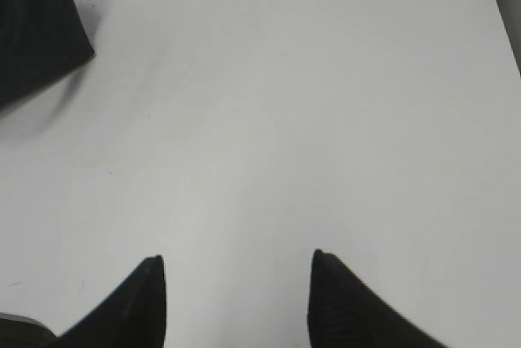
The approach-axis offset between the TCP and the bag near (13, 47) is 327 mm.
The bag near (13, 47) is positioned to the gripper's left.
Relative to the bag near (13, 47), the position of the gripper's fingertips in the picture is lower.
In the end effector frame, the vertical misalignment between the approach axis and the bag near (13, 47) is 31 mm up.
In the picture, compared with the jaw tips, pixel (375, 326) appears lower.
